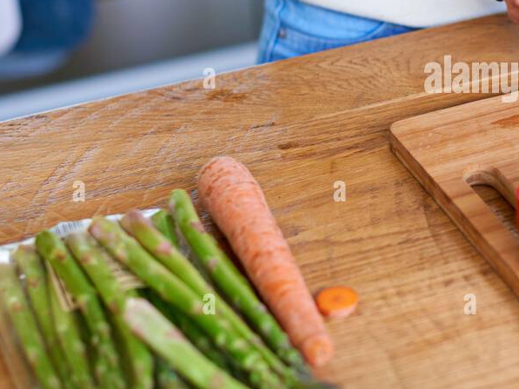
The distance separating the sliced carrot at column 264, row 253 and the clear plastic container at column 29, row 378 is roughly 0.15 m.
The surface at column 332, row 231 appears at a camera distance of 1.08 m.
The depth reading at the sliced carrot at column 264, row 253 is 1.02 m.
